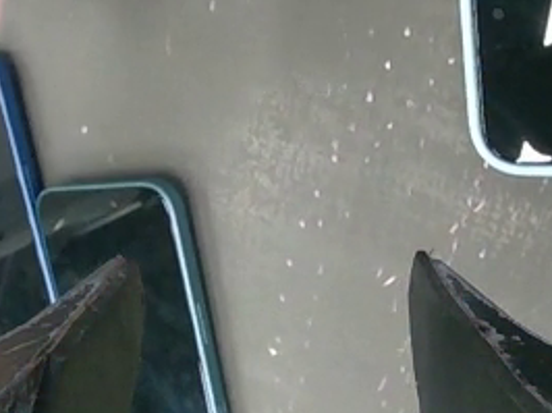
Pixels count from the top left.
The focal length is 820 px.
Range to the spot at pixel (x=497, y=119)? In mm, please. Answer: 224mm.
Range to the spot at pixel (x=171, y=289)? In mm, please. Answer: 303mm.
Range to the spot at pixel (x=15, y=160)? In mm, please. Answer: 330mm.
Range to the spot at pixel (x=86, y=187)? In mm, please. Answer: 311mm.
